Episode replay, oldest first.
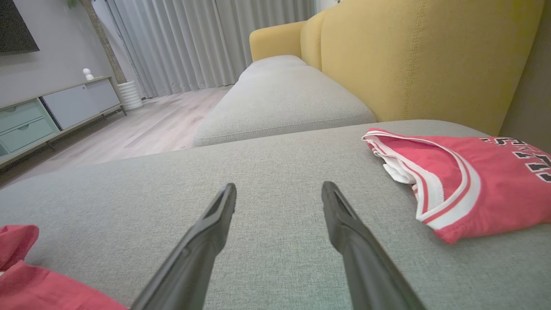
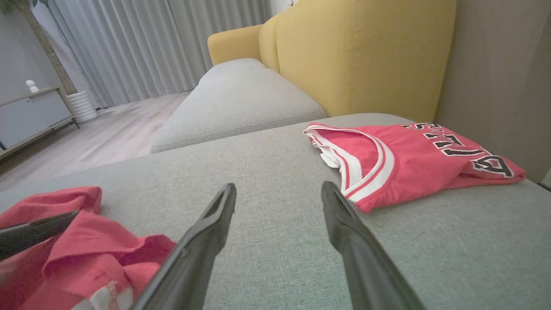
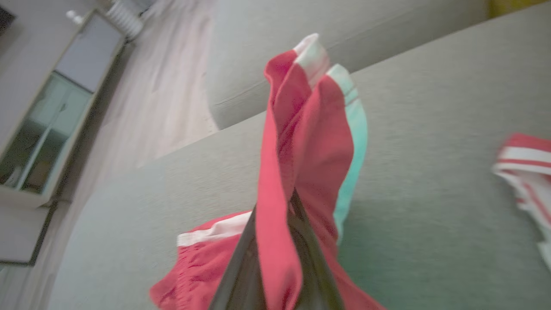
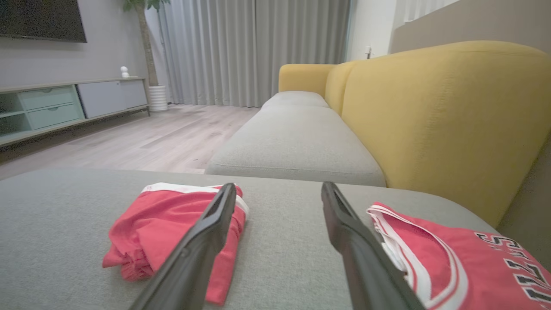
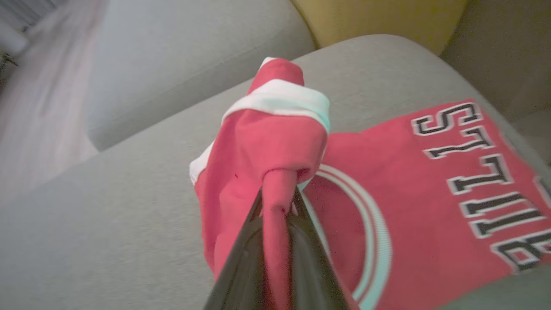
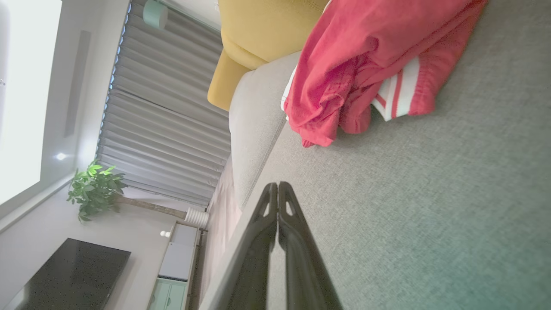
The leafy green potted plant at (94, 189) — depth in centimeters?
278.0 cm
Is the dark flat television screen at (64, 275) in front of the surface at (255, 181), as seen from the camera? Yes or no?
No
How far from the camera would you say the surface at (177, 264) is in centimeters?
241.5 cm
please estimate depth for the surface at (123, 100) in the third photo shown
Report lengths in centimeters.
184.7 cm
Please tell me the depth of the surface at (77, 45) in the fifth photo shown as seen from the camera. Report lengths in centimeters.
157.5 cm
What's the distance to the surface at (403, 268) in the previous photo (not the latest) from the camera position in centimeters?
14.7 cm
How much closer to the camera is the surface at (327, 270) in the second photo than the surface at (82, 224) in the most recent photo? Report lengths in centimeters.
244.9 cm
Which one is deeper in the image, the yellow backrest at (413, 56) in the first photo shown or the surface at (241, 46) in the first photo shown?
The surface at (241, 46) in the first photo shown
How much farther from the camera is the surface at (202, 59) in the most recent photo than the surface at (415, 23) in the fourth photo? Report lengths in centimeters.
202.2 cm
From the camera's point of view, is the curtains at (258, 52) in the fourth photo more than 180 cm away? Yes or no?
Yes
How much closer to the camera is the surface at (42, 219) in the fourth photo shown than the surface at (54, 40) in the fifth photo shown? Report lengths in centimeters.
150.6 cm
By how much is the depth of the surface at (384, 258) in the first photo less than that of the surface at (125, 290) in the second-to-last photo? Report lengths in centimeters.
14.6 cm
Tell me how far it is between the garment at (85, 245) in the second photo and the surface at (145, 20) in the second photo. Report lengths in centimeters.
383.4 cm
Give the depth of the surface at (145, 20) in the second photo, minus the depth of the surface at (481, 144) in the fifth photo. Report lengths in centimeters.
266.4 cm
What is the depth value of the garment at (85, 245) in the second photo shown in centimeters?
14.0 cm
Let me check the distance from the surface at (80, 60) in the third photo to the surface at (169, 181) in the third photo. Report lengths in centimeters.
238.2 cm
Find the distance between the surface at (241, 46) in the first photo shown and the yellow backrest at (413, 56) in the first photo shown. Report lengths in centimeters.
329.6 cm
